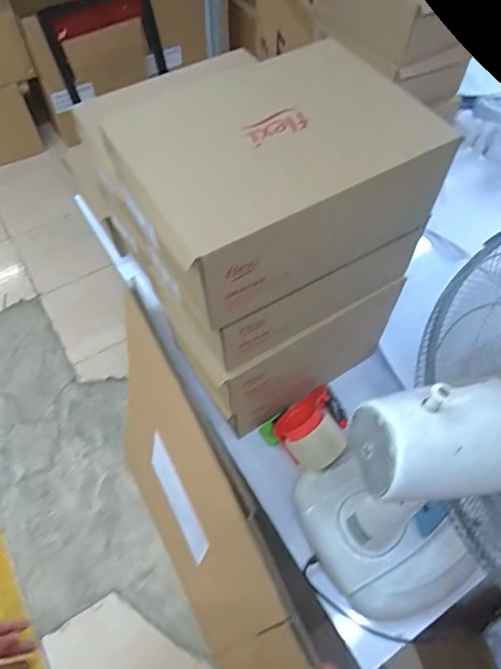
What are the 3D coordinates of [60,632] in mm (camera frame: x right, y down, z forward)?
(-551, 864, 1351)

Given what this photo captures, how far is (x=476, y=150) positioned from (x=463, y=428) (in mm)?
1088

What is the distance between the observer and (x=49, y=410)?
5.608 feet

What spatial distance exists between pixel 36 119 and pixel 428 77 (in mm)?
2087

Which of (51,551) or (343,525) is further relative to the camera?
(51,551)

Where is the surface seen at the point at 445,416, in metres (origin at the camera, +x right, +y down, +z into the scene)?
(0.175, 0.074, 0.418)

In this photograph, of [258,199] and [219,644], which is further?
[219,644]

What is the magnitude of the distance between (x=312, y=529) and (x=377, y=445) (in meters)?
0.395

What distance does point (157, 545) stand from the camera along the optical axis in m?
1.473

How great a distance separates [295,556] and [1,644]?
440 millimetres

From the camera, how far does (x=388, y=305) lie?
2.587ft

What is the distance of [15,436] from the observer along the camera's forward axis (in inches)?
65.47

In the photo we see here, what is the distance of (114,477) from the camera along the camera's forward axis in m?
1.588

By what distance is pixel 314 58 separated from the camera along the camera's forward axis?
0.601 m

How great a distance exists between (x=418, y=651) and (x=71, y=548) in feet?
3.575

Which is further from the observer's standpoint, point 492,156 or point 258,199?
point 492,156

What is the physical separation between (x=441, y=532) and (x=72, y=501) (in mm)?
1239

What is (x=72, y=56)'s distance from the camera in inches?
59.51

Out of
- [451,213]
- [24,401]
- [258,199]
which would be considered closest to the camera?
[258,199]

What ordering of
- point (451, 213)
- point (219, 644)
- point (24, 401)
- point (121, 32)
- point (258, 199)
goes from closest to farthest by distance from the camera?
point (258, 199) < point (451, 213) < point (219, 644) < point (121, 32) < point (24, 401)

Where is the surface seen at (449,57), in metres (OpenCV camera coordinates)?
(0.450, -0.627, 1.052)

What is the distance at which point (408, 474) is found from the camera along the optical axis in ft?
1.349

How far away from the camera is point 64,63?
1509 mm
